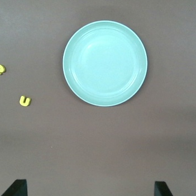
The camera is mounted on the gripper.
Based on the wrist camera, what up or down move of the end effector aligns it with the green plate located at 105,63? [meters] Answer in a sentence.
On the wrist cam picture, the green plate located at 105,63 is away from where the fingers aim, vertically, by 0.123 m up.
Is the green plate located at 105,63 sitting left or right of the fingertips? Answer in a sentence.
To center on the green plate located at 105,63, the arm must translate right.
